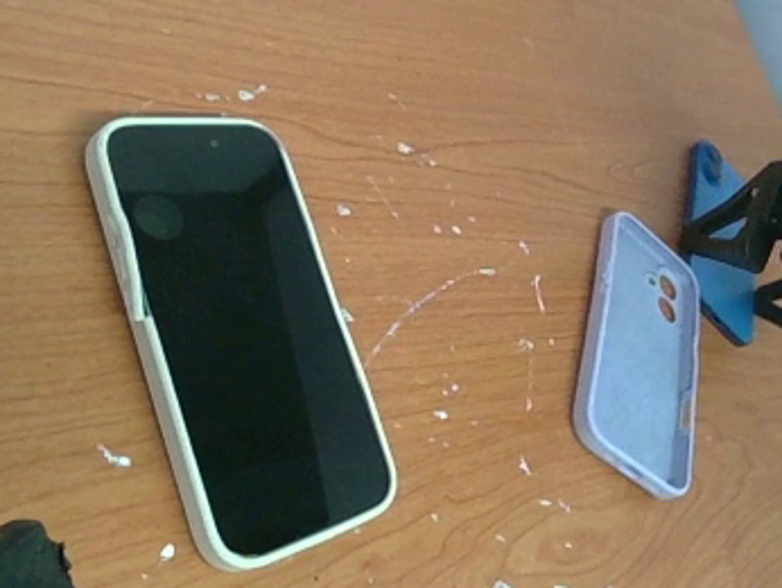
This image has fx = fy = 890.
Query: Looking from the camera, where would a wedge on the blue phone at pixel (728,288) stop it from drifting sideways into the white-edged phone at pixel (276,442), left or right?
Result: Left
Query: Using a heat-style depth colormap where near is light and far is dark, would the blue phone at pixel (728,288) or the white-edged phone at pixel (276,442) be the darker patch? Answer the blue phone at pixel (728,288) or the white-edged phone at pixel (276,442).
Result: The blue phone
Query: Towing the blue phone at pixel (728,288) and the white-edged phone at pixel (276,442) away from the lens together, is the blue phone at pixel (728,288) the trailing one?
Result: No
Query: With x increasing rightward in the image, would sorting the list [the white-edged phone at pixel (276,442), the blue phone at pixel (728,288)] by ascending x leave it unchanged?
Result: Yes
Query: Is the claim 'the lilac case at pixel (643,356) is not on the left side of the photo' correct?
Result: Yes
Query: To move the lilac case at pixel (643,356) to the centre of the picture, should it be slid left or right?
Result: Left
